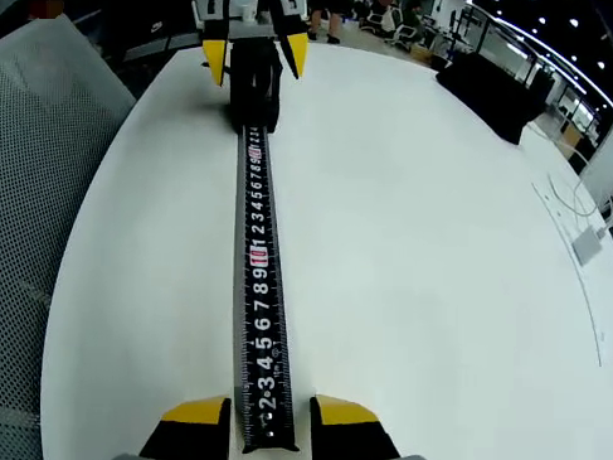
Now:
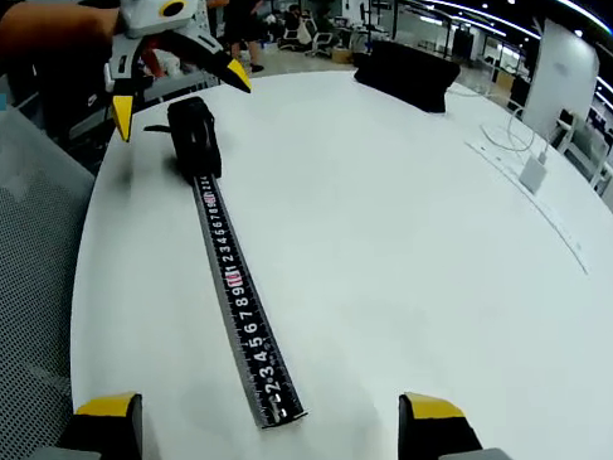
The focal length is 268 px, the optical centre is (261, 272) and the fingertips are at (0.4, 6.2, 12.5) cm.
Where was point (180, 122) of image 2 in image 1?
[243, 63]
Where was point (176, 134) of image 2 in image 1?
[236, 75]
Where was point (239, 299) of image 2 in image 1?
[259, 284]
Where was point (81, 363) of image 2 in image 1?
[66, 291]
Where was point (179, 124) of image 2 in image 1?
[241, 64]
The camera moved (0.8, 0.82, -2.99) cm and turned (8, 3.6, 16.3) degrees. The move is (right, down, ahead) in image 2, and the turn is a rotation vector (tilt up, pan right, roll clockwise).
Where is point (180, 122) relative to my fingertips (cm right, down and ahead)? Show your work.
Same point in image 1: (243, 63)
Lens distortion: too large to triangulate
Depth ≈ 23.1 cm
Right of the camera ≈ -8.2 cm
Down from the camera ≈ -15.1 cm
Offset = (right, down, depth) − fingertips = (-8.2, -15.1, 23.1) − (0.4, 6.2, 12.5) = (-8.6, -21.3, 10.6) cm
Would the fingertips close on that exact spot? no
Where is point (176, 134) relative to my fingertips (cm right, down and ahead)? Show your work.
Same point in image 1: (236, 75)
Lens distortion: too large to triangulate
Depth ≈ 24.0 cm
Right of the camera ≈ -8.8 cm
Down from the camera ≈ -14.3 cm
Offset = (right, down, depth) − fingertips = (-8.8, -14.3, 24.0) − (0.4, 6.2, 12.5) = (-9.2, -20.5, 11.5) cm
Would the fingertips close on that exact spot? no
